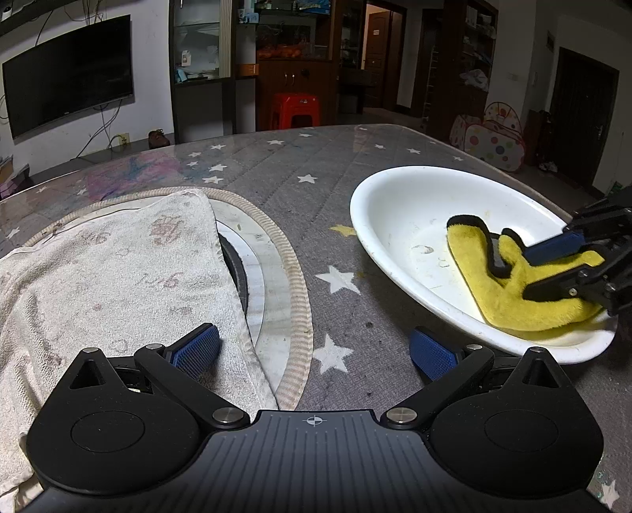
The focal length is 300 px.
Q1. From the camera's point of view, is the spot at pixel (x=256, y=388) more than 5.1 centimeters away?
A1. yes

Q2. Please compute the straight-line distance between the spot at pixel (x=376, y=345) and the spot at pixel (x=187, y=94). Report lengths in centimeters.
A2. 203.9

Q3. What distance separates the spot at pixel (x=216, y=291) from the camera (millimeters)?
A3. 180

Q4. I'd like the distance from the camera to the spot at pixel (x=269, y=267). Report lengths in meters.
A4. 0.202

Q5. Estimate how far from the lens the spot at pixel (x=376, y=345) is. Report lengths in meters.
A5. 0.151

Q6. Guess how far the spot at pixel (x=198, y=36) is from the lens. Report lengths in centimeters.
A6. 134.4

